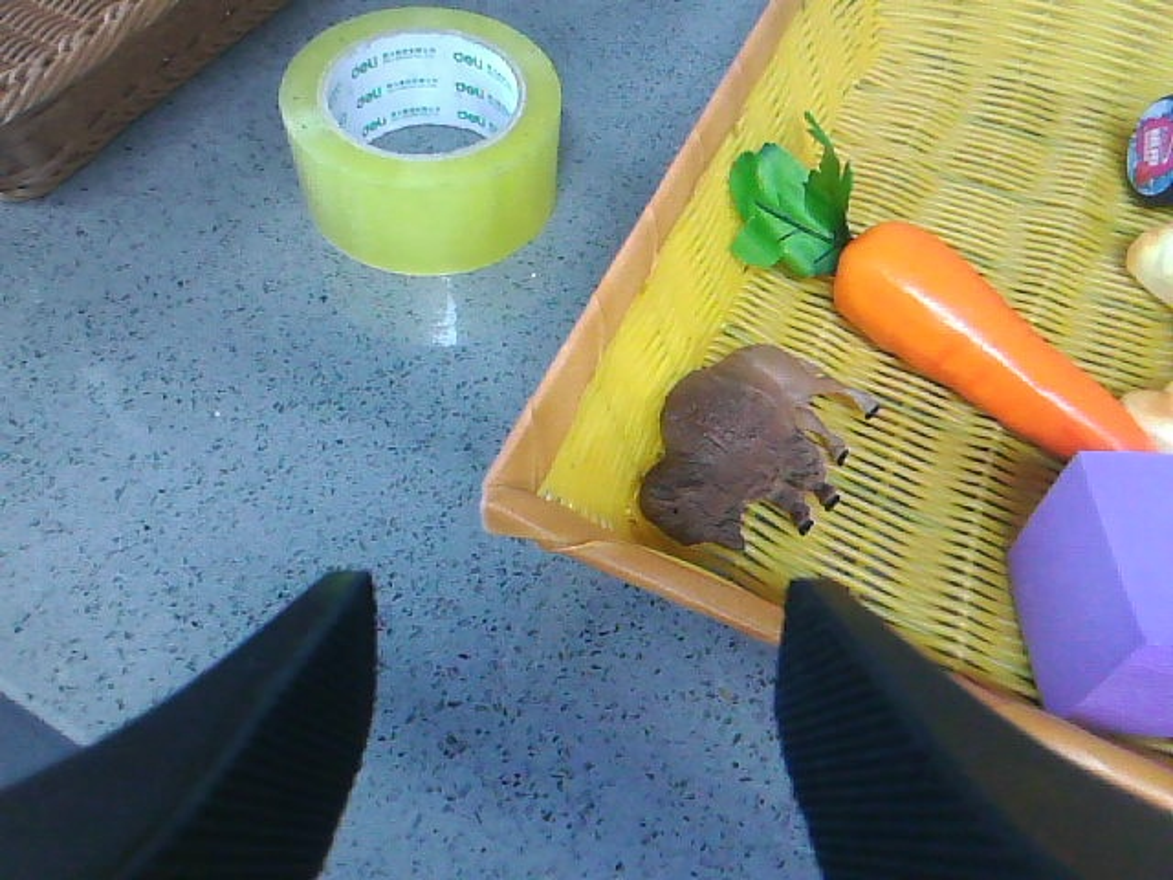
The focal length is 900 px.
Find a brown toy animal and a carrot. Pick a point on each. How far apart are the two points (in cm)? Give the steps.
Brown toy animal: at (741, 444), depth ≈ 27.8 cm
Carrot: at (970, 347), depth ≈ 31.4 cm
Gap in the image plane ≈ 9.1 cm
Depth gap = 31.4 - 27.8 = 3.6 cm
Total distance = √(gap in the image plane² + depth gap²) = √(9.1² + 3.6²) = 9.8 cm
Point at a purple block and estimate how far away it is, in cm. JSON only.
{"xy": [1100, 587], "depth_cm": 23.5}
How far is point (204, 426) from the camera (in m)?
0.32
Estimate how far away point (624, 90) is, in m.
0.43
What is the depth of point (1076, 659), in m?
0.24
